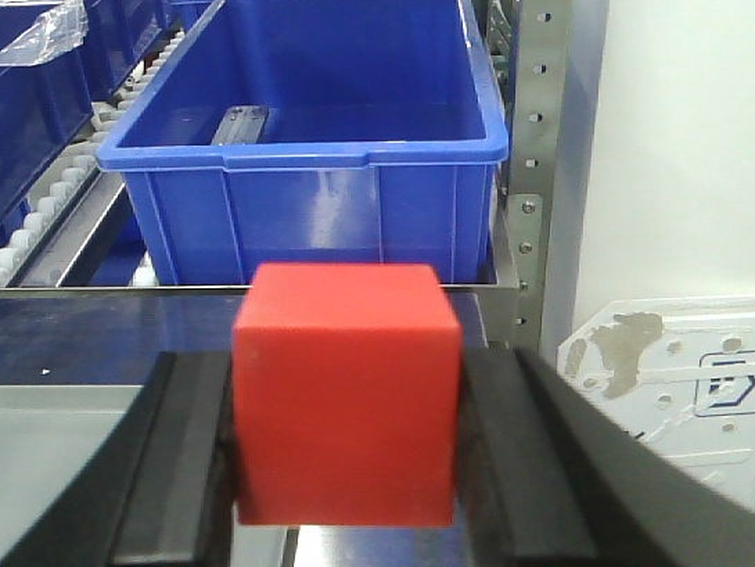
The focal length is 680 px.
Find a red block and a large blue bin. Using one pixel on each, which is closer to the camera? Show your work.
Red block: pixel (348, 348), depth ≈ 9.4 cm
Large blue bin: pixel (376, 157), depth ≈ 56.0 cm
Depths: 9.4 < 56.0
Closer: red block
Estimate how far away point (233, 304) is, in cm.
61.7
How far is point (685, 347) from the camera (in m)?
0.888
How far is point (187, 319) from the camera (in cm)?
60.1
